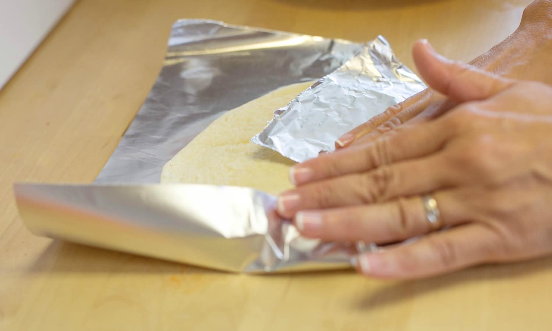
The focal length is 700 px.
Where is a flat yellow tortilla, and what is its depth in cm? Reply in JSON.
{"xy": [237, 148], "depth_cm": 52.1}
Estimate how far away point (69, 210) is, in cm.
41.7
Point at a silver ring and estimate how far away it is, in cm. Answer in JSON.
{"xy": [432, 212], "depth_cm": 39.5}
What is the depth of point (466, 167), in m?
0.387
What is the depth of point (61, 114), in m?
0.587
